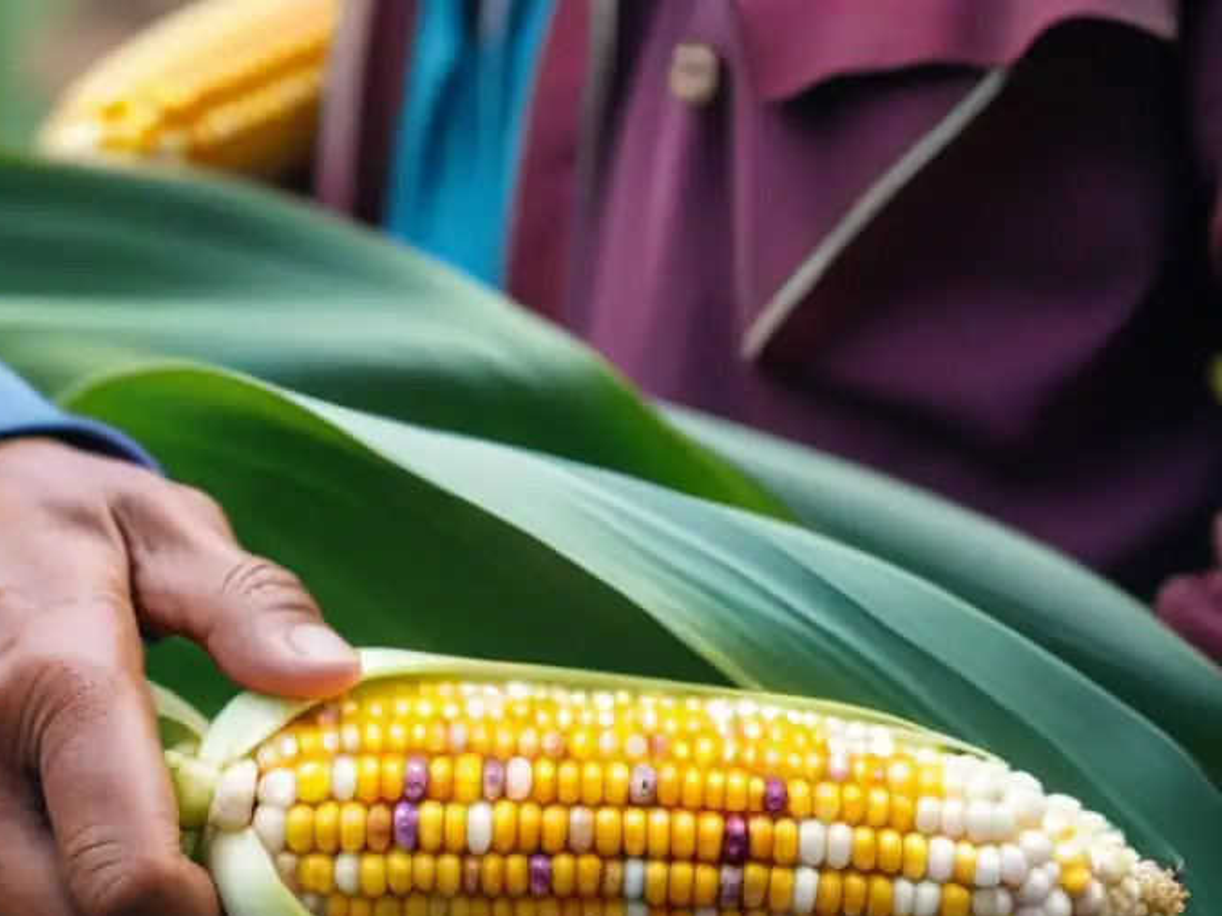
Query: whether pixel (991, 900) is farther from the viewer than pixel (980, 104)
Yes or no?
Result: no
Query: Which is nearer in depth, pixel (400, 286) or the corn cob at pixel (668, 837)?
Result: the corn cob at pixel (668, 837)
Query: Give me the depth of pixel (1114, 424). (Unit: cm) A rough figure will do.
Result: around 63 centimetres
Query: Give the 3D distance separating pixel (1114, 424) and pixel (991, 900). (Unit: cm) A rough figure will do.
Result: around 17 centimetres
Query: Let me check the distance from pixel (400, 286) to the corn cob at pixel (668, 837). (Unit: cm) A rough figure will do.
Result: around 21 centimetres
